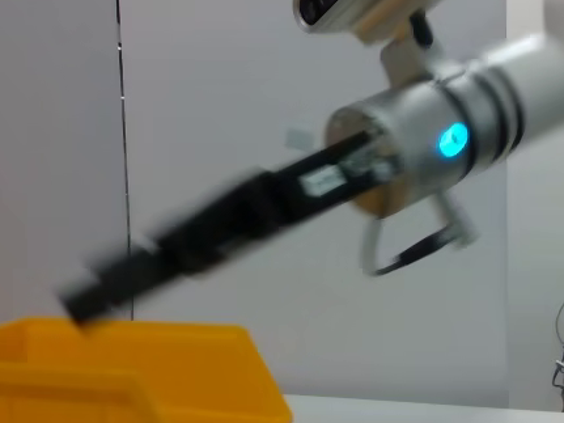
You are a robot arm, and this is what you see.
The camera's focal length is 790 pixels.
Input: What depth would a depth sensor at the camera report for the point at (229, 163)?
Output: 0.844 metres.
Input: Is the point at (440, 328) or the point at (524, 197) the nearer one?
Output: The point at (440, 328), it seems.
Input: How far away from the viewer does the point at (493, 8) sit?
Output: Close to 0.771 metres.
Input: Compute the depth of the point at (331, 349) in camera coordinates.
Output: It's 0.816 metres away.
